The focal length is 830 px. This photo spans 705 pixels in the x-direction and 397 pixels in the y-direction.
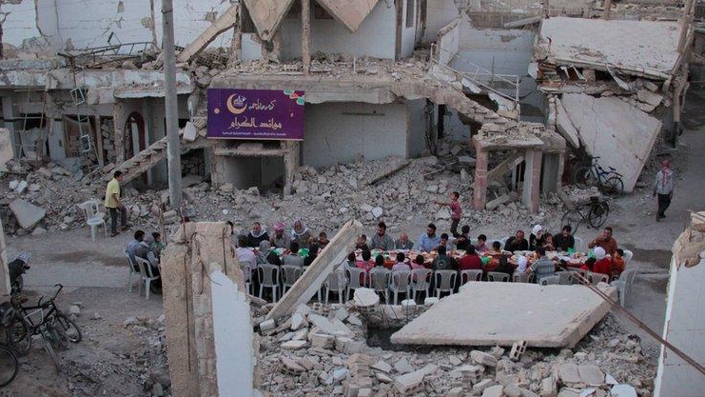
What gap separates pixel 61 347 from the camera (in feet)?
37.5

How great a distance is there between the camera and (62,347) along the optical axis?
11460 millimetres

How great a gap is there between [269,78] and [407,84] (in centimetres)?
325

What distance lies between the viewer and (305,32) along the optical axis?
19.8 metres

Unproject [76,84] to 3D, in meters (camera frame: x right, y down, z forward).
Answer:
(-7.17, -2.97, 21.75)

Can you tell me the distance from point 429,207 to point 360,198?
1.57 m

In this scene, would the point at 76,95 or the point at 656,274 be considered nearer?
the point at 656,274

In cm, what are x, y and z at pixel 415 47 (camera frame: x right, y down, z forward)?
(185, -445, 2436)

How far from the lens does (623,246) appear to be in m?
16.1

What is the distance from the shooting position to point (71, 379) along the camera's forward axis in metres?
10.8

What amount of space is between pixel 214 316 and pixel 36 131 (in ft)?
55.4

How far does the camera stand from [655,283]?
13795 mm

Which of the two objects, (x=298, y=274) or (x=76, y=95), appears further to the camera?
(x=76, y=95)

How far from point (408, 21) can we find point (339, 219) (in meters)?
7.88

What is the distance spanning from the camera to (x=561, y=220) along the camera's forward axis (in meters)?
17.3

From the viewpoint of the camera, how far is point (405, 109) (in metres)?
20.1

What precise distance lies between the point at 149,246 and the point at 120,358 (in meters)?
2.69

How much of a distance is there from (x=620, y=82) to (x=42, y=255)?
1388cm

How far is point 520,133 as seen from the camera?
58.9ft

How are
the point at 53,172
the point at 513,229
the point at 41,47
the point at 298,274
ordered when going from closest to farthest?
1. the point at 298,274
2. the point at 513,229
3. the point at 53,172
4. the point at 41,47

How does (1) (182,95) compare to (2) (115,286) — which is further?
(1) (182,95)

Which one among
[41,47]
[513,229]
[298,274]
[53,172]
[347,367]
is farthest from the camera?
[41,47]

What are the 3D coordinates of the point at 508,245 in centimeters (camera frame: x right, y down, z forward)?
(267, 80, 1405)
